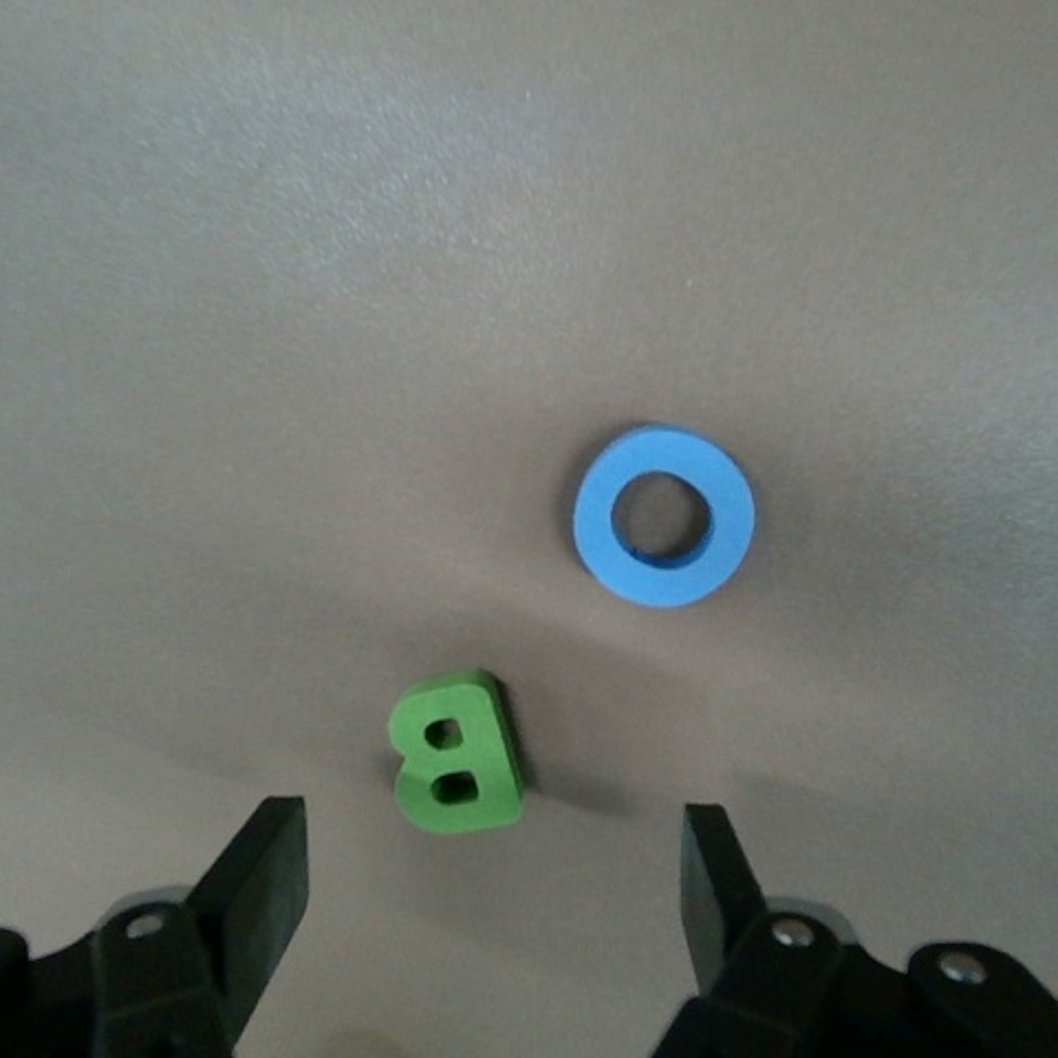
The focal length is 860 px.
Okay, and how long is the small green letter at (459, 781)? Roughly 3.3 cm
